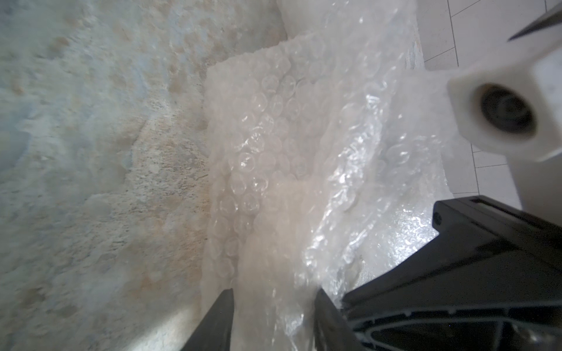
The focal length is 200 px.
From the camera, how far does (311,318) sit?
0.297ft

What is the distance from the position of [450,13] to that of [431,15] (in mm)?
37

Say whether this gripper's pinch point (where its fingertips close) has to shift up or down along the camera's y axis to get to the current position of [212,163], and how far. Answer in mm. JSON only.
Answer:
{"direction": "up", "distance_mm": 60}

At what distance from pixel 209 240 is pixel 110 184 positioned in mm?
56

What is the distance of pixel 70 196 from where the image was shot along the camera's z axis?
8.5cm

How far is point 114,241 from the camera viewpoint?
93 mm

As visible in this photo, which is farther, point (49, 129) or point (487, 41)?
point (487, 41)

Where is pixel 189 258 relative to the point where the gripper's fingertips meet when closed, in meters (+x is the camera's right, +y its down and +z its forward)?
(-0.049, -0.009, 0.016)

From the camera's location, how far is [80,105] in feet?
0.29

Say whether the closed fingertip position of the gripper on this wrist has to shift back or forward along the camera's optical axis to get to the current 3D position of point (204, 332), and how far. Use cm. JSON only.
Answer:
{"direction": "back", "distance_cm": 3.0}

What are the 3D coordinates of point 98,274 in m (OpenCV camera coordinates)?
(-0.080, 0.040, 0.088)

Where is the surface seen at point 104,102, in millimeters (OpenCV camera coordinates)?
(-83, -35, 95)

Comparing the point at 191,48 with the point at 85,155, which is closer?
the point at 85,155

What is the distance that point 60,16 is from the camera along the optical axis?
0.09m

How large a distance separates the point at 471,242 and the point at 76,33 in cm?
19.8

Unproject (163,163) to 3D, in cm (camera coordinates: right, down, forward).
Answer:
(-6.2, -0.8, 10.8)

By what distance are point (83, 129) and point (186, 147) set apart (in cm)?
4.4

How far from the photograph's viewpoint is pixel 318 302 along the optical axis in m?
0.08

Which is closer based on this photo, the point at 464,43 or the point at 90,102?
the point at 90,102

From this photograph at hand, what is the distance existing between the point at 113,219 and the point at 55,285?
0.097ft

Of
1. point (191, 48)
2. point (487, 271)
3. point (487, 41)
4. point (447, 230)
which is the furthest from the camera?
point (487, 41)

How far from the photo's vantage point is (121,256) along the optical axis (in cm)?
9.4

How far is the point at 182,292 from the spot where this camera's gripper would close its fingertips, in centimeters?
5.3

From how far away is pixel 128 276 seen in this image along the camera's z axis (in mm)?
95

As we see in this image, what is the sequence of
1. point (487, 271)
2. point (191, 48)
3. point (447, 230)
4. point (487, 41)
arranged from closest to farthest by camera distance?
point (487, 271), point (447, 230), point (191, 48), point (487, 41)

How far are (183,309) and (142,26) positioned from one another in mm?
146

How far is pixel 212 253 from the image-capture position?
0.382ft
